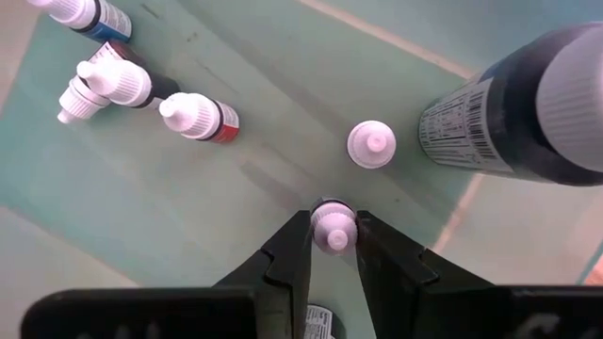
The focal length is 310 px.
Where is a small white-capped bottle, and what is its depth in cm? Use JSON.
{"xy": [372, 146], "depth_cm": 10.2}
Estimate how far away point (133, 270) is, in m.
0.16
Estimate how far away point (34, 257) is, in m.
0.17
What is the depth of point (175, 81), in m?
0.16
